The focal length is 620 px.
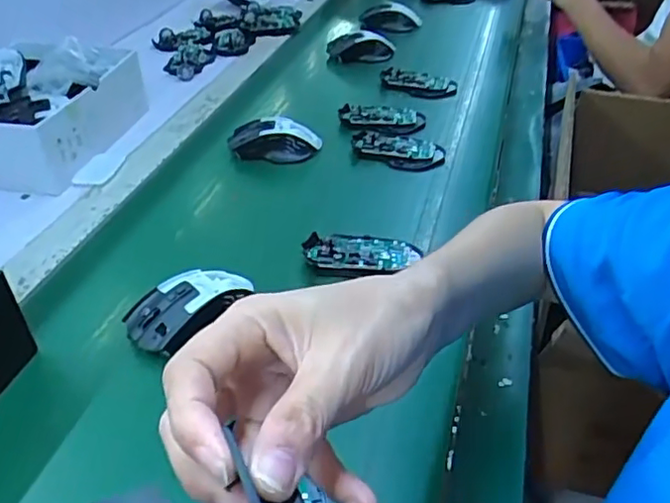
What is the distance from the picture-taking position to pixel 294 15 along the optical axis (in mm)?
1161

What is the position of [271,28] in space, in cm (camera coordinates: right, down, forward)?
(-11.5, -40.2, 111.4)

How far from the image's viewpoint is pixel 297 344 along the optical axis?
0.743 feet

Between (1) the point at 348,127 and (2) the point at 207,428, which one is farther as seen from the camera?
(1) the point at 348,127

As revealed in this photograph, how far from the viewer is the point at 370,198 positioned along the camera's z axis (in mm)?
749

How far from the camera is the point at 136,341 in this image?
1.665 ft

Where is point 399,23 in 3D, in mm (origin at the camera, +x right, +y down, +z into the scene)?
(113, -396, 1075)

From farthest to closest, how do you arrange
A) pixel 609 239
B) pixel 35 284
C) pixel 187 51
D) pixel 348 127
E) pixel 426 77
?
pixel 187 51, pixel 426 77, pixel 348 127, pixel 35 284, pixel 609 239

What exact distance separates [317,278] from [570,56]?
1634mm

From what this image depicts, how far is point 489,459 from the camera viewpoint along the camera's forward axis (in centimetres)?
44.0

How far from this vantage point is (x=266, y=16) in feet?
3.746

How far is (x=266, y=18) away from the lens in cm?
113.4

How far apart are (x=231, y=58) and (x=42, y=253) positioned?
0.526 metres

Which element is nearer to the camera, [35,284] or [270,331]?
[270,331]

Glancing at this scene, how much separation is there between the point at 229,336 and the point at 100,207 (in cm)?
52.4

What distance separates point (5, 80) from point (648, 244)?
802mm

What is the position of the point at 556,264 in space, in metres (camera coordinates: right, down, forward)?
(0.140, 0.008, 0.393)

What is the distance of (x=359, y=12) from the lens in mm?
1152

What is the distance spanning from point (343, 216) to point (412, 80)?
27.3 centimetres

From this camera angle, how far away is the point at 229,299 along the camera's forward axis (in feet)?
1.735

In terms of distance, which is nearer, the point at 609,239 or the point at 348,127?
the point at 609,239

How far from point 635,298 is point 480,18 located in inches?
36.55

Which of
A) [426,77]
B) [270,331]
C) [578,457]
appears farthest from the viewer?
[426,77]
